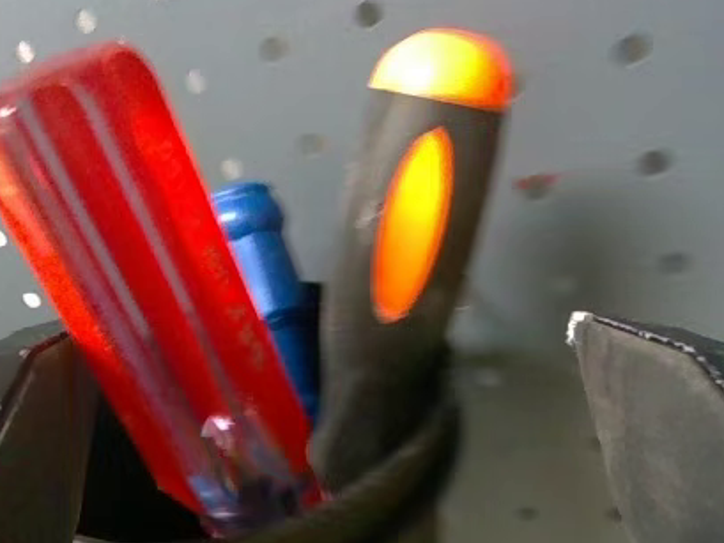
Prompt: So how far away from us is the red-handled screwdriver at <135, 294> in this picture? Measure in cm. Number only.
Response: 8.6

Prompt: depth check: pixel <259, 338> vs pixel <11, 499>, which is farther
Response: pixel <259, 338>

Prompt: how much deeper in the frame is pixel <627, 117> than pixel <216, 455>
Measure in cm. Number only.
Response: 4.6

